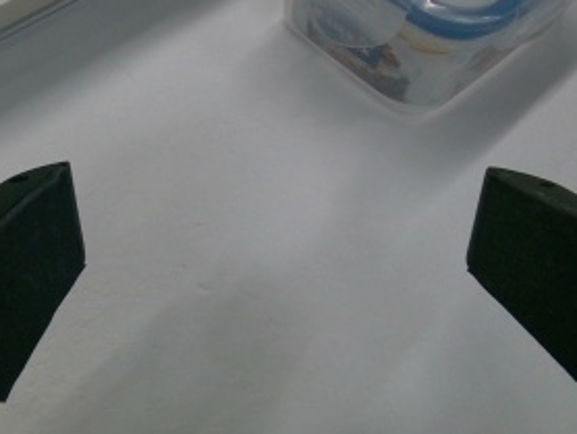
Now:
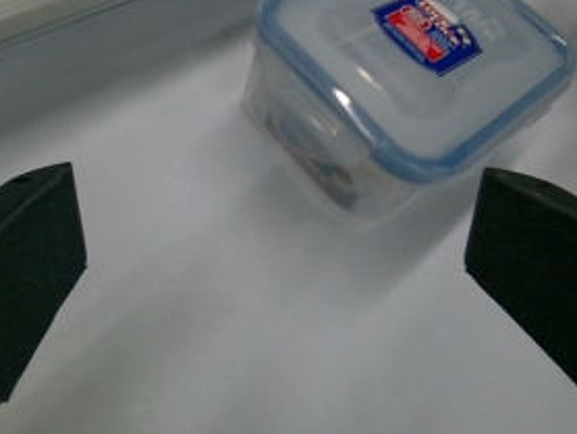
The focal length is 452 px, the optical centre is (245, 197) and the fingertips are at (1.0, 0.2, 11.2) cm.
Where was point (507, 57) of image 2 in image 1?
out of view
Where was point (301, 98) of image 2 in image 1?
out of view
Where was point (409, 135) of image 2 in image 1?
out of view
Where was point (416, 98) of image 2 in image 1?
out of view
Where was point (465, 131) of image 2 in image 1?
out of view
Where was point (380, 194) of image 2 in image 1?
[432, 71]
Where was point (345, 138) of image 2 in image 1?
[379, 8]
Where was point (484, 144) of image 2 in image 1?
out of view
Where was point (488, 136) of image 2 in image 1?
out of view
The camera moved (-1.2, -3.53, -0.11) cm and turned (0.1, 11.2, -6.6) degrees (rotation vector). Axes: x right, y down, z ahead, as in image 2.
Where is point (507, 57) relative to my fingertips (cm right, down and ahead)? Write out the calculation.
Same point in image 1: out of view, so can't triangulate
Depth ≈ 17.5 cm
Right of the camera ≈ 10.3 cm
Down from the camera ≈ -5.5 cm
Offset = (right, down, depth) - fingertips = (10.3, -5.5, 17.5) - (1.0, 0.2, 11.2) = (9.3, -5.7, 6.3) cm
Between the fingers? no
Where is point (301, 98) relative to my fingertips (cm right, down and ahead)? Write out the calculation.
Same point in image 1: out of view, so can't triangulate
Depth ≈ 15.6 cm
Right of the camera = (x - centre x) · depth / focal length = (301 - 245) · 15.6 / 452 = 1.9 cm
Down from the camera = (y - centre y) · depth / focal length = (98 - 197) · 15.6 / 452 = -3.4 cm
Offset = (right, down, depth) - fingertips = (1.9, -3.4, 15.6) - (1.0, 0.2, 11.2) = (0.9, -3.6, 4.4) cm
Between the fingers? no
